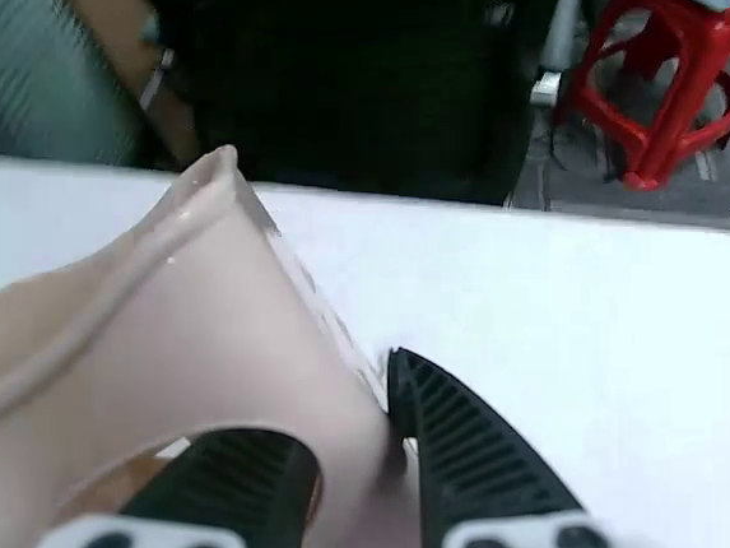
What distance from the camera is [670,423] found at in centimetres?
32.8

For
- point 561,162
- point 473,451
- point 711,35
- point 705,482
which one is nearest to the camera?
point 473,451

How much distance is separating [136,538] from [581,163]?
1.525 m

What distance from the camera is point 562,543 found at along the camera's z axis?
77 mm

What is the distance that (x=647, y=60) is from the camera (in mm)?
1473

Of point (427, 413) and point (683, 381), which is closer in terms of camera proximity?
point (427, 413)

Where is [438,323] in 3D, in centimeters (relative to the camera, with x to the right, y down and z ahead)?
(4.7, 3.1, 36.6)

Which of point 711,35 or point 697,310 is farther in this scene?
point 711,35

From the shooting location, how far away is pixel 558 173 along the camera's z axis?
1434 millimetres

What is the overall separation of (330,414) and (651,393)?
0.288 metres

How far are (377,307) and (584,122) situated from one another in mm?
1351

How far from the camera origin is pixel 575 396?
338 millimetres

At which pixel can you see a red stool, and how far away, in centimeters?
[686, 70], 113.5 centimeters

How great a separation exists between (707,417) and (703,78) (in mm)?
1046

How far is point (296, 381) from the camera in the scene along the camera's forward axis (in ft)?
0.367

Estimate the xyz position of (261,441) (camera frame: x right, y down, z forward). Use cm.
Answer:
(-1.9, 3.0, 10.5)

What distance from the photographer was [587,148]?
147.2cm

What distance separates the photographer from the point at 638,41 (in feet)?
4.768
